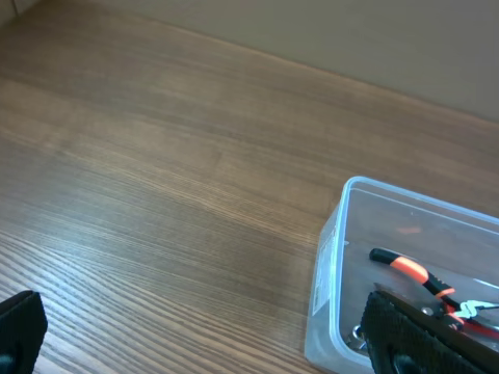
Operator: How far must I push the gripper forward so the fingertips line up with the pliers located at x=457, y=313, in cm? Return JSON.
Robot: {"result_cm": 18.9}
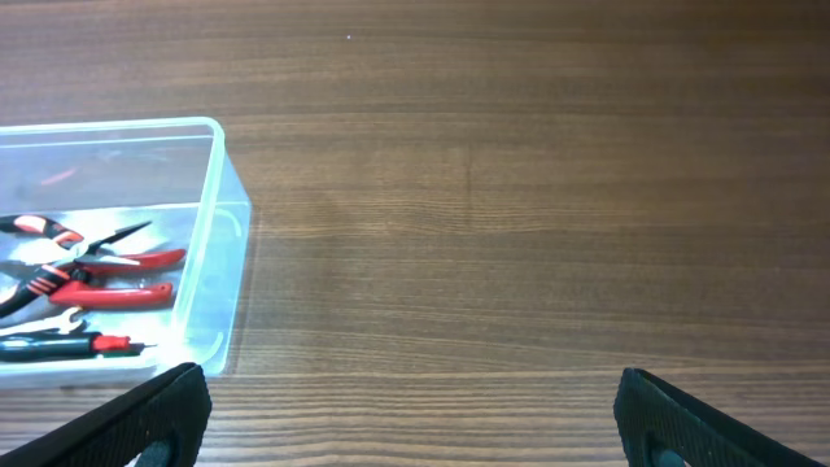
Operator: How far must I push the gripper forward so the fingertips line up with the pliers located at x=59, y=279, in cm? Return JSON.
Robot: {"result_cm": 21.3}
